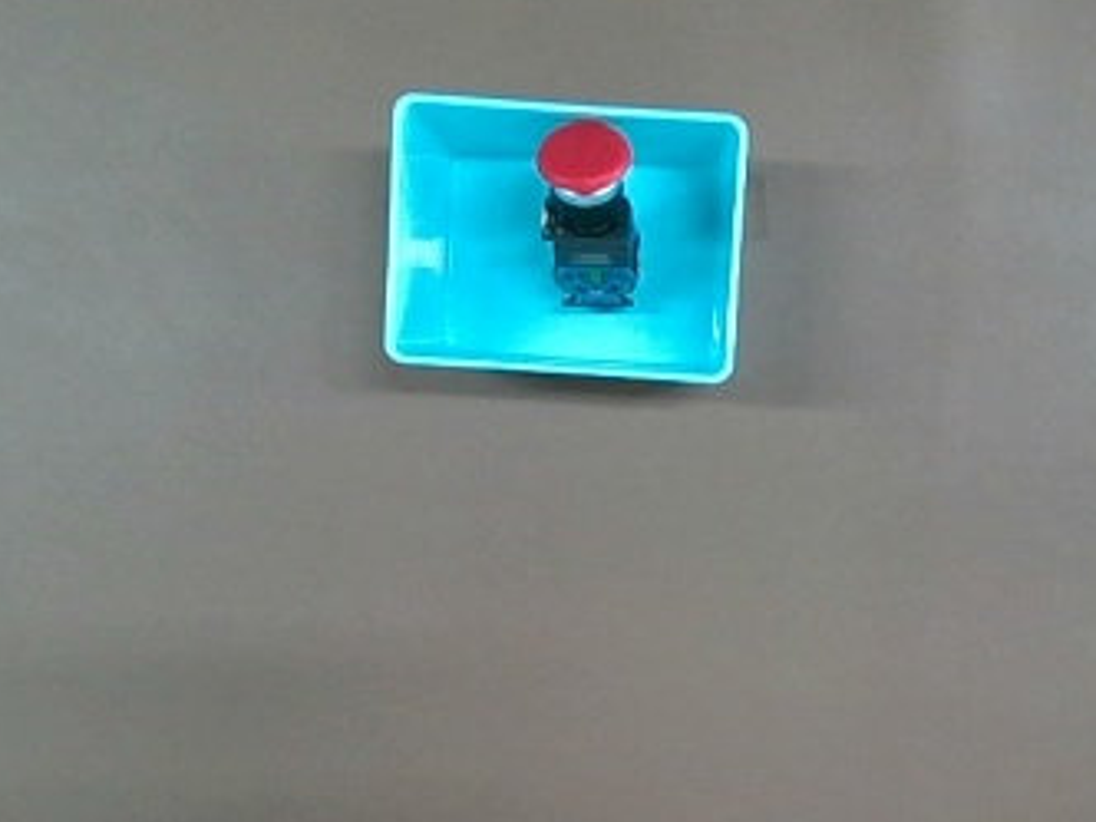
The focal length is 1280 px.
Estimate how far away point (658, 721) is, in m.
0.612
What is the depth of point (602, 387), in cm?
59.5
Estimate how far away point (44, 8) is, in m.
0.575
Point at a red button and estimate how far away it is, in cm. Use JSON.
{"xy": [585, 160], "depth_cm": 50.6}
